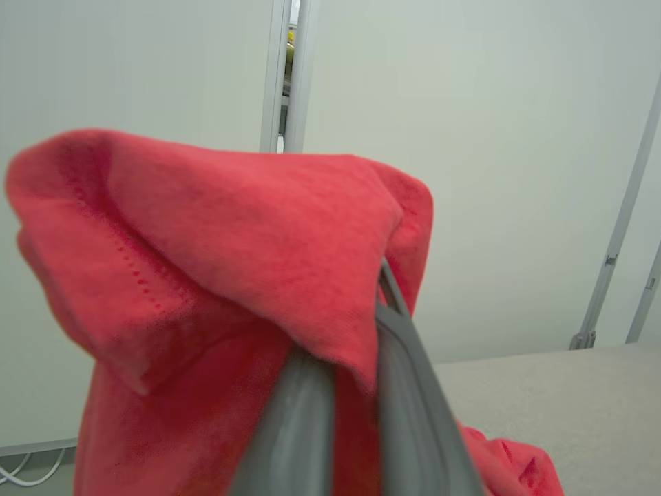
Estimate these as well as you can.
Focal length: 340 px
> Let me know the depth of the surface at column 281, row 135. I need it in centimeters.
Around 63.7 cm.
> Measure how far the surface at column 601, row 146 and the surface at column 649, row 249 are from each other. I need it in centimeters.
Around 37.2 cm.
> Compute the norm of the vector from the surface at column 261, row 135 to the surface at column 655, row 251. I need it in centimeters.
Around 116.1 cm.
> Is the surface at column 5, row 248 nearer the camera than the surface at column 601, row 146, or is it the reverse?
The surface at column 5, row 248.
> Report the depth value at the surface at column 649, row 249. I need it in centimeters.
Around 92.6 cm.
> Which of the surface at column 261, row 135 and the surface at column 655, row 251 is at the front, depth-wise?
The surface at column 261, row 135.
> Camera-to-surface at column 634, row 65 range in centimeters?
Around 80.3 cm.
